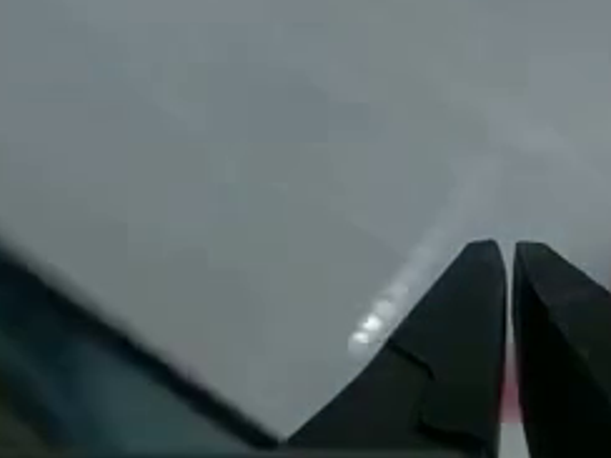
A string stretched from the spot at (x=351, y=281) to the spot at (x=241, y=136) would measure 0.053 m.
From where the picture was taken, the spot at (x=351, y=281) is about 0.244 m away.
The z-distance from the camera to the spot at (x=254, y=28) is 0.205 m.
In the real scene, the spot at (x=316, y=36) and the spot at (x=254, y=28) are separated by 0.018 m, point to point.
